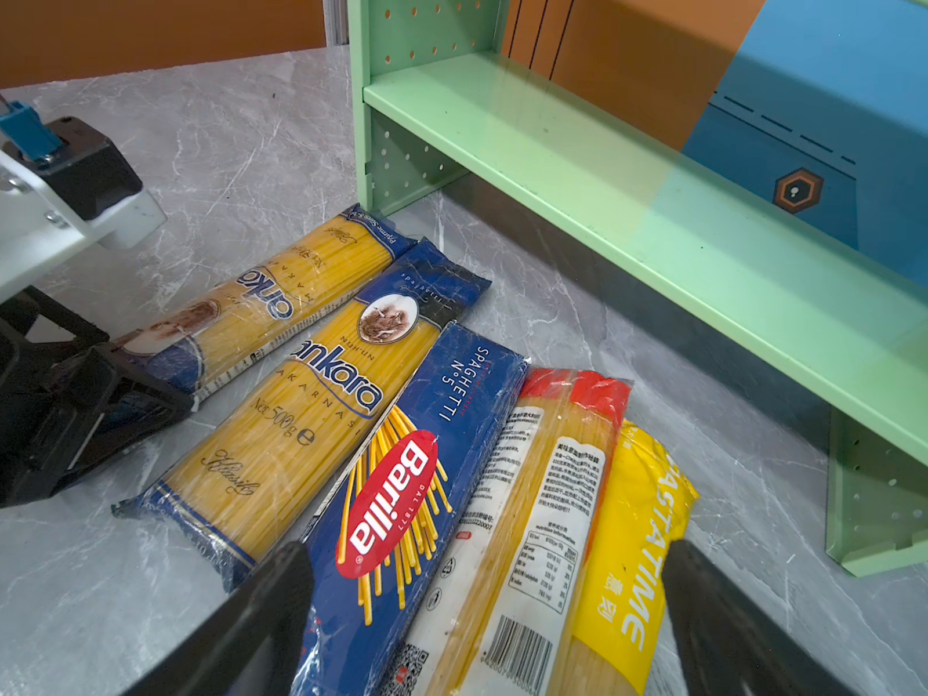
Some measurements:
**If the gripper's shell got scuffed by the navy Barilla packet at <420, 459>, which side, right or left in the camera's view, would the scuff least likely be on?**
right

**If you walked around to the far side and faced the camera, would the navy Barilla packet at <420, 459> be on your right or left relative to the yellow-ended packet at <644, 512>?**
right

